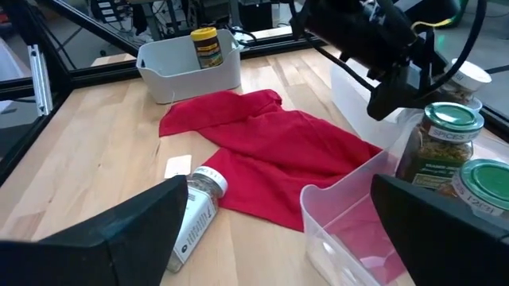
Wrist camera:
How much more must the gripper move forward for its fingers to be level with the white label located at 200,210?
A: 7.9 centimetres
B: 12.9 centimetres
Answer: B
I want to know the distance between the gripper fingertips and the green-capped jar located at 439,149.
A: 28.6 centimetres
B: 42.4 centimetres
C: 19.3 centimetres
Answer: C
from the fingertips, is the white cap located at 203,170 under 30 centimetres away
A: Yes
B: No
Answer: A
Which way should you move, and how far in each direction, so you point directly at the white label located at 200,210?
A: right 6.6 centimetres; up 10.3 centimetres
B: left 6.6 centimetres; down 10.3 centimetres
C: right 6.6 centimetres; down 10.3 centimetres
D: left 6.6 centimetres; up 10.3 centimetres
Answer: B
Which direction and how far sideways to align the fingertips with the green cap located at 483,171?
A: left 14.5 centimetres
B: right 14.5 centimetres
Answer: B
Along the gripper's pointing direction, how far is the fingertip plane from the green cap located at 483,171?
A: 3.2 centimetres
B: 6.2 centimetres
Answer: B
